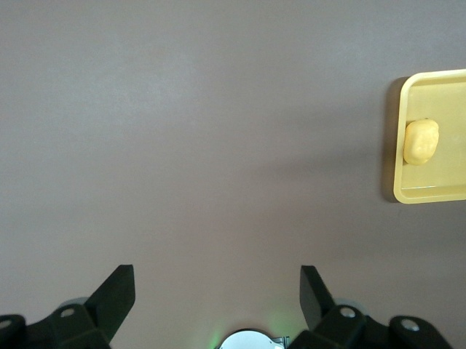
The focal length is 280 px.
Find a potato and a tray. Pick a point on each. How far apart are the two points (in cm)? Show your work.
Potato: at (420, 140), depth: about 54.2 cm
Tray: at (437, 193), depth: about 60.1 cm
Offset across the image: about 12.9 cm
Depth offset = 60.1 - 54.2 = 5.9 cm
Distance = sqrt(offset across the image^2 + depth offset^2) = sqrt(12.9^2 + 5.9^2) = 14.2 cm
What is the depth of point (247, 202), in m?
0.62
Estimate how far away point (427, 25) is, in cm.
52.1
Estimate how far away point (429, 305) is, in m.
0.68
